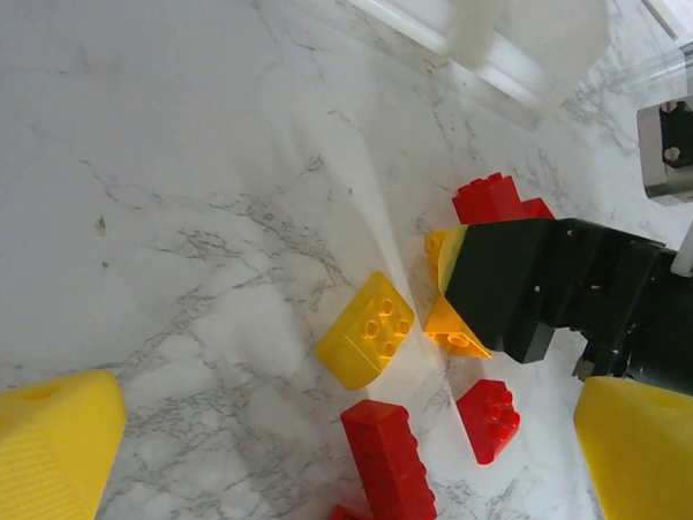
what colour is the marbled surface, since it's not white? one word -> White
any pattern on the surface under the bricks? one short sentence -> It has grey marble-style veining.
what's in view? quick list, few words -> toy bricks, black gripper arm, yellow fingertips, whitish plastic container
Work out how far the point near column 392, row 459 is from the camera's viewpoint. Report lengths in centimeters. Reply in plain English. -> The point near column 392, row 459 sits 22.2 centimetres from the camera.
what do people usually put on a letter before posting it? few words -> a postage stamp
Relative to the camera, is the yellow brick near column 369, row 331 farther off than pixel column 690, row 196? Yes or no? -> yes
